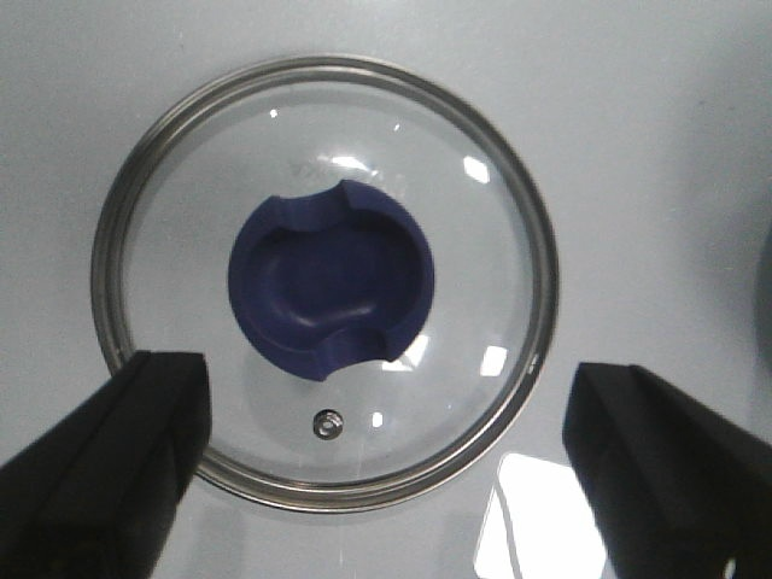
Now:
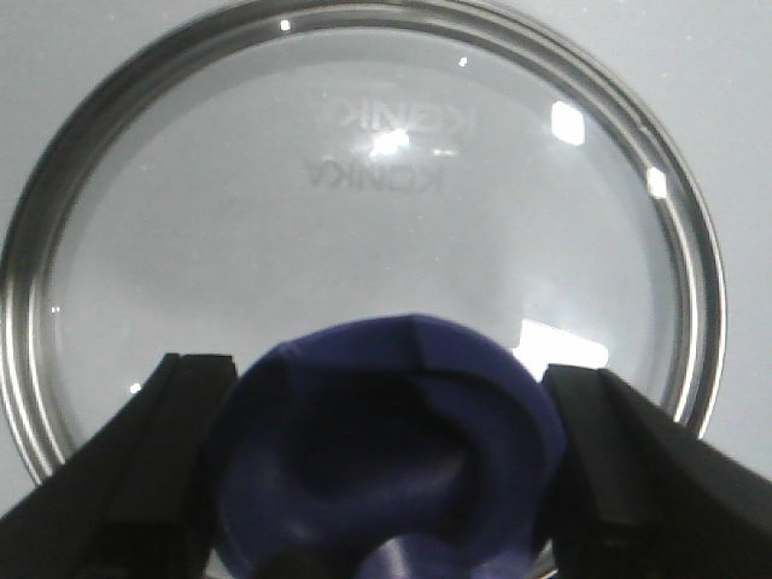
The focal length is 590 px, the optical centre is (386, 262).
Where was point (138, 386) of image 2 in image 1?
[179, 314]
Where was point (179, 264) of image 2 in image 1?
[209, 228]
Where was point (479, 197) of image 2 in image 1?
[401, 178]
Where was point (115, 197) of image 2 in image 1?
[171, 186]
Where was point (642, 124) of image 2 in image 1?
[495, 130]
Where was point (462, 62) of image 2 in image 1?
[383, 99]
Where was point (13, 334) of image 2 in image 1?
[100, 273]
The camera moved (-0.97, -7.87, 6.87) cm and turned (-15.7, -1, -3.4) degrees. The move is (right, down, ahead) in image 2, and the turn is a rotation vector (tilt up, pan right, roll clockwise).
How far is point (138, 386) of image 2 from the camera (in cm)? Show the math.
Match in image 1: (179, 314)
Lens distortion: small
Without the rotation = (179, 314) rotated by (15.7, 1, 3.4) degrees = (189, 139)
Shift in y = 139 - 386 = -247 px
Pixels from centre = 139 - 262 = -123 px
Depth = (focal length * move down - pixels from centre * move ahead) / shift = (590 * (-7.87) - (-123) * 6.87) / (-247) = (-4643.3 - (-845.01)) / (-247) = -3798.29 / (-247) = 15.4 cm
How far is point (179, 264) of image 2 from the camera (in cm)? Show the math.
Match in image 1: (209, 228)
Lens distortion: small
Without the rotation = (209, 228) rotated by (15.7, 1, 3.4) degrees = (218, 49)
Shift in y = 49 - 264 = -215 px
Pixels from centre = 49 - 262 = -213 px
Depth = (focal length * move down - pixels from centre * move ahead) / shift = (590 * (-7.87) - (-213) * 6.87) / (-215) = (-4643.3 - (-1463.31)) / (-215) = -3179.99 / (-215) = 14.8 cm
